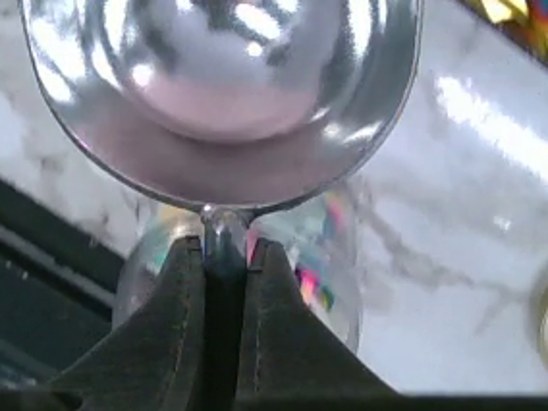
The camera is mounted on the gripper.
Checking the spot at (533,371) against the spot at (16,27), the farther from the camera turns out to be the spot at (533,371).
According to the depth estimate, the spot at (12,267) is 334 millimeters from the camera.
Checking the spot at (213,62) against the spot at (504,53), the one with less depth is the spot at (213,62).
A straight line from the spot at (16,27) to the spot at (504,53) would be 173 millimeters long.
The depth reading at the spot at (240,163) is 118 millimeters.
